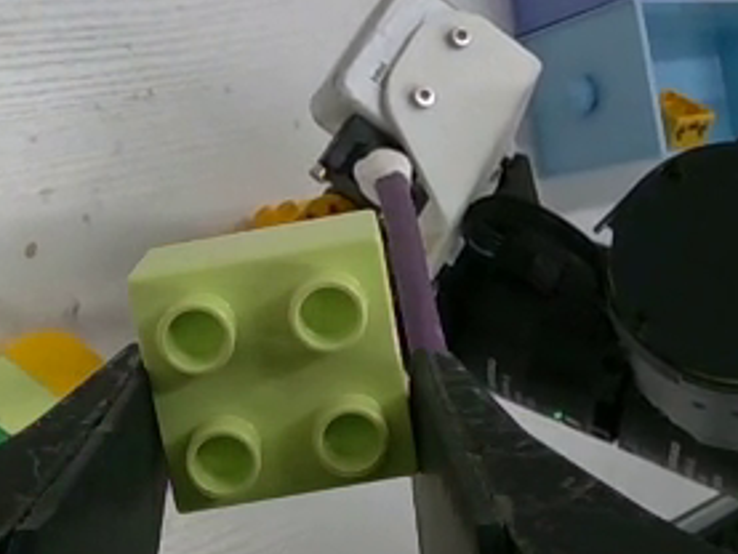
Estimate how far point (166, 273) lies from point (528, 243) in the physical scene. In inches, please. 7.4 in.
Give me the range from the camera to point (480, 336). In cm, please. 31.0 cm.
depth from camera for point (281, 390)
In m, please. 0.134 m.
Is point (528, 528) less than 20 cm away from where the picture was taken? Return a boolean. True
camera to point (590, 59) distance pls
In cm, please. 49.4 cm.
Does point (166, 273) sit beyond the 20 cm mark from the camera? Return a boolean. False
